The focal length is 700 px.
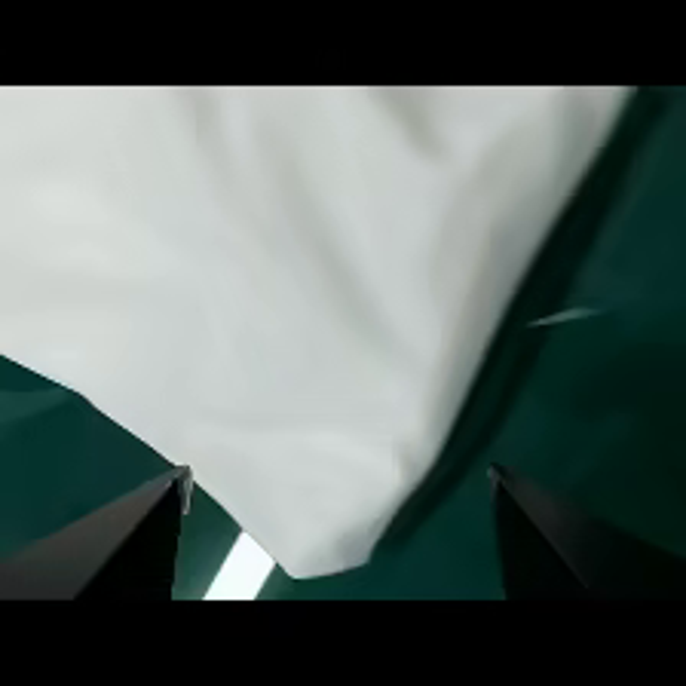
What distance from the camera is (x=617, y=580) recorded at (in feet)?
0.35

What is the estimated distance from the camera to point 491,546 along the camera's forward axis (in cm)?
23.7

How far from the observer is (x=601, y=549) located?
0.12 meters

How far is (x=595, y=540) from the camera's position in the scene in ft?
0.40

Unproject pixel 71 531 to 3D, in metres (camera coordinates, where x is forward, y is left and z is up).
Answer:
(0.128, 0.041, -0.027)

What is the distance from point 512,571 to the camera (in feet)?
0.49

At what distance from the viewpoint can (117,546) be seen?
12.7cm

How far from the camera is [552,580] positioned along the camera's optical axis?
0.13 metres

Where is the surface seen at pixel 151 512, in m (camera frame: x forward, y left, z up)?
(0.143, 0.030, -0.027)

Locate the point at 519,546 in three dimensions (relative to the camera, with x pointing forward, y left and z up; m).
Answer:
(0.145, -0.046, -0.034)

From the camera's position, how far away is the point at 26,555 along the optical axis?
0.12 m

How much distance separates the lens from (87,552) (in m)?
0.12
